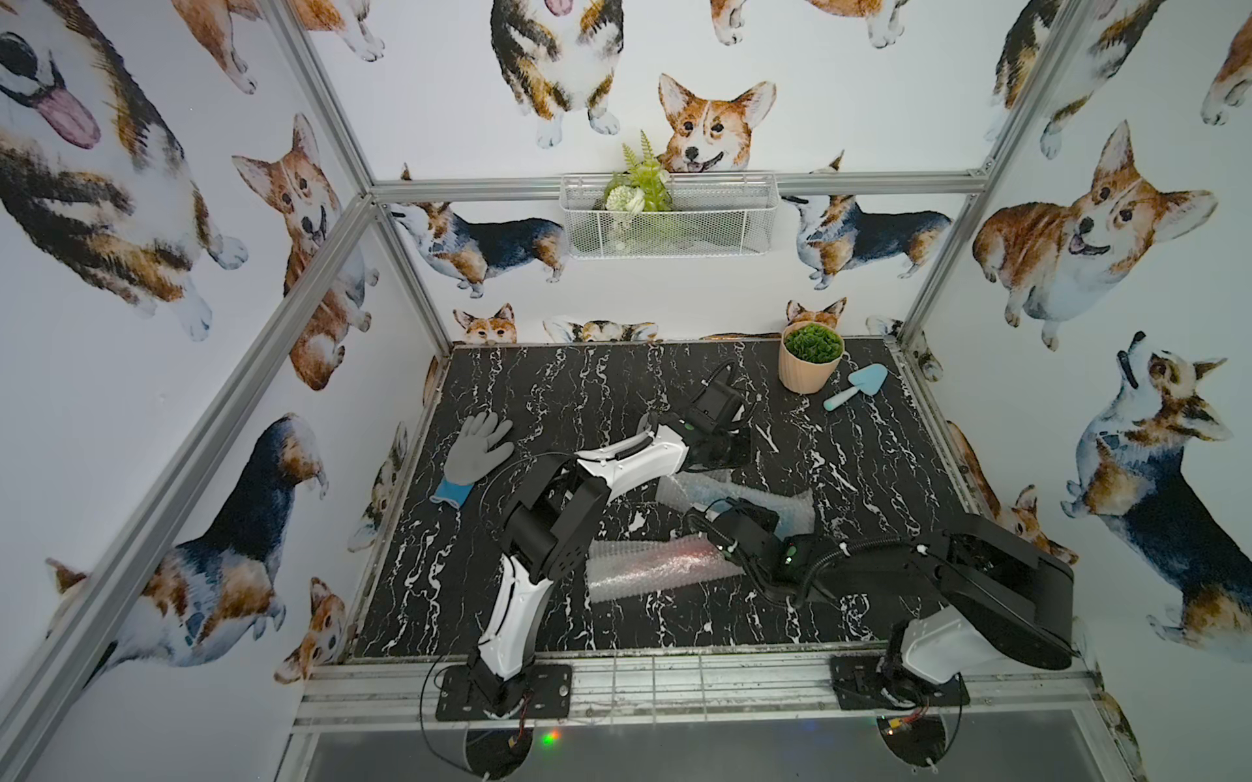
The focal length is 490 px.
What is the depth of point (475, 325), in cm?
124.0
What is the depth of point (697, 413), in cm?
75.7
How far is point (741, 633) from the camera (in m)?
0.81
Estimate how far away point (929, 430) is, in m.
1.09
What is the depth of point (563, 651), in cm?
79.3
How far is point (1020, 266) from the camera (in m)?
0.91
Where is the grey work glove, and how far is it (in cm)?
(479, 448), 103.0 cm
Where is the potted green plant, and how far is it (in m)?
(811, 353), 1.064 m
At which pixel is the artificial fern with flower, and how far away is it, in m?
(647, 190), 0.841 m
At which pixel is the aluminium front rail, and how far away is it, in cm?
(1033, 686), 76.1 cm
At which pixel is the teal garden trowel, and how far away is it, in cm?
(869, 379), 115.9 cm
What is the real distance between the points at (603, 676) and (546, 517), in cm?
38.1
